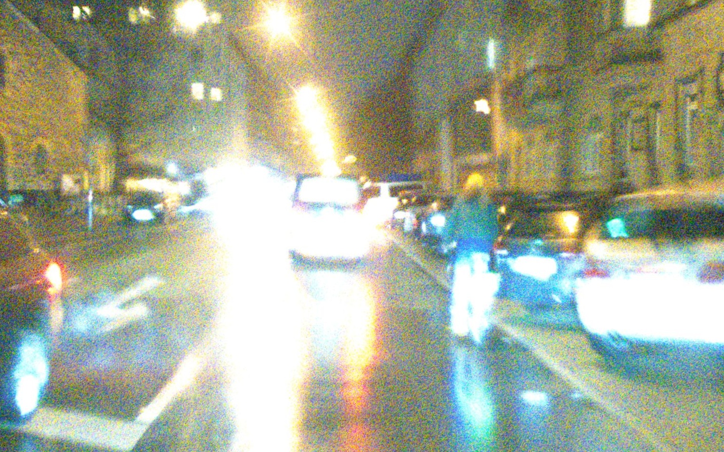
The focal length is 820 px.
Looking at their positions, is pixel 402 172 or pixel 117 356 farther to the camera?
pixel 402 172

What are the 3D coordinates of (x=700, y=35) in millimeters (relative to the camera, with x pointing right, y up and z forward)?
(8128, 4363, 19758)

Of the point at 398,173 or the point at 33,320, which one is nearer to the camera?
the point at 33,320

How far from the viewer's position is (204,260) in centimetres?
1807

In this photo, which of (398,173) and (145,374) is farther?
(398,173)

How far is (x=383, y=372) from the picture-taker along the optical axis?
24.3 ft

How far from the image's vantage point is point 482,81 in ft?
150

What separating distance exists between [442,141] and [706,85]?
50.6 m

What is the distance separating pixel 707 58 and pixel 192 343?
15.9m

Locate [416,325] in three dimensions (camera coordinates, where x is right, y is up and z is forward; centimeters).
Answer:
(67, -116, 1012)

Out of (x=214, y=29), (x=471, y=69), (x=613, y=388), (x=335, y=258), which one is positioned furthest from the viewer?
(x=214, y=29)

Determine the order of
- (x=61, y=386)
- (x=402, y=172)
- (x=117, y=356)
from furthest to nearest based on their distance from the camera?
(x=402, y=172), (x=117, y=356), (x=61, y=386)

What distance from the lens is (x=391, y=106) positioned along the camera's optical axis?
234 ft

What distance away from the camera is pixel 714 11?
62.4 ft

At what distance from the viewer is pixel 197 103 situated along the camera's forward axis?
7539 centimetres

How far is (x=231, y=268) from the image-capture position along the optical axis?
54.2 feet

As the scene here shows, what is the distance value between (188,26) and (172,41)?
7.10 ft

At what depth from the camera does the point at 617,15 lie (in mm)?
22872

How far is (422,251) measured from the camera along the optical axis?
19784 mm

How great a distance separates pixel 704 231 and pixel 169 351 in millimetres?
4782

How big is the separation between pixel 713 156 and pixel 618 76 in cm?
464

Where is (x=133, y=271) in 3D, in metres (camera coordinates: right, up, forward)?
(-4.36, -0.82, 15.62)

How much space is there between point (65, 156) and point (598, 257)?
37222 millimetres
